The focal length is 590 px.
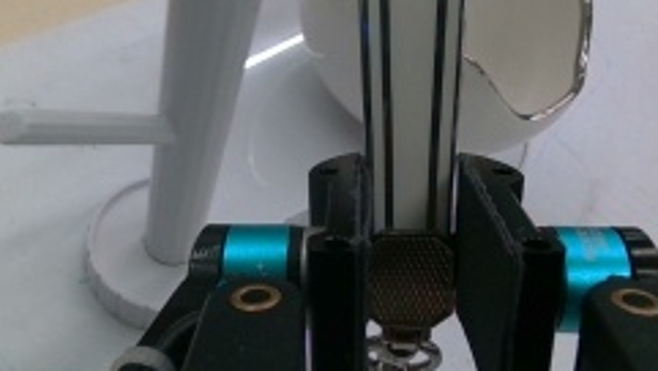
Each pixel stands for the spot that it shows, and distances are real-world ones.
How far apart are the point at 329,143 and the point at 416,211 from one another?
0.175m

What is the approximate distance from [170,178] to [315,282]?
0.109 meters

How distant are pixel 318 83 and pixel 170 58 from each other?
15.2 centimetres

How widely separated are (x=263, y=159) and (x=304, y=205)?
2.7cm

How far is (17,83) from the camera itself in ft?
0.812

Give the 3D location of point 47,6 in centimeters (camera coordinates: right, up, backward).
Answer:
(-13.9, 8.9, -29.6)

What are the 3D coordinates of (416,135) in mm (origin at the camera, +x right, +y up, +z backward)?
(13, 7, -87)

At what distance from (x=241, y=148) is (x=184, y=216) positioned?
0.219 ft

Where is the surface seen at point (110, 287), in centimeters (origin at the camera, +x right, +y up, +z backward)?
(-7.1, -3.3, -19.4)

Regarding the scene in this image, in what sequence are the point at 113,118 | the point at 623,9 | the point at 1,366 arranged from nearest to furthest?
1. the point at 113,118
2. the point at 1,366
3. the point at 623,9

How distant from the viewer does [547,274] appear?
0.216ft

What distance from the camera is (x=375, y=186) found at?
0.292 ft

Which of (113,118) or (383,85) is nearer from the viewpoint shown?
(383,85)

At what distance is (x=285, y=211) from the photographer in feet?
0.768

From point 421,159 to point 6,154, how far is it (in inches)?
7.63

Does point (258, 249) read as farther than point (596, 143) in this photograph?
No

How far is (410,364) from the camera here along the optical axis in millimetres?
97

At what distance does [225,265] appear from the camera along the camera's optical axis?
7.9 centimetres

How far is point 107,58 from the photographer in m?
0.271

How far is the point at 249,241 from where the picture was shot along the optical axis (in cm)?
8.0

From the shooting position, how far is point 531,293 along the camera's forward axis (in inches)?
2.59

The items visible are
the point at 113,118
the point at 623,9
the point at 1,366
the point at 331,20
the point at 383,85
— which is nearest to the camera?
the point at 383,85
